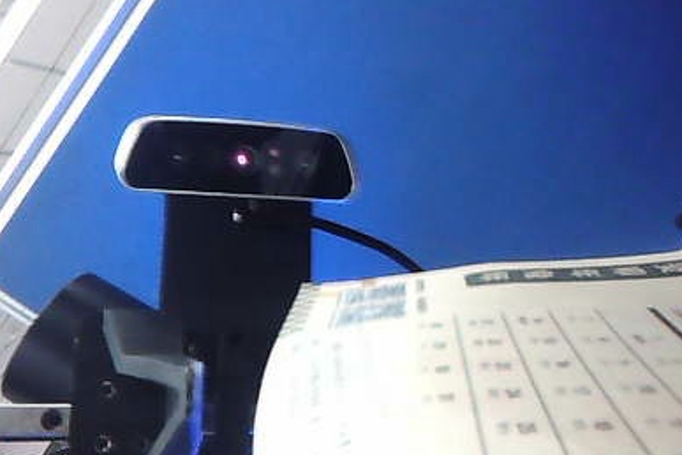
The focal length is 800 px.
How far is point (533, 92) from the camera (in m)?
0.569
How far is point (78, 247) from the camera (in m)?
0.574
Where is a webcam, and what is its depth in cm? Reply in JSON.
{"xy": [173, 154], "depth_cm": 25.2}
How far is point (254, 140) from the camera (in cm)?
25.4
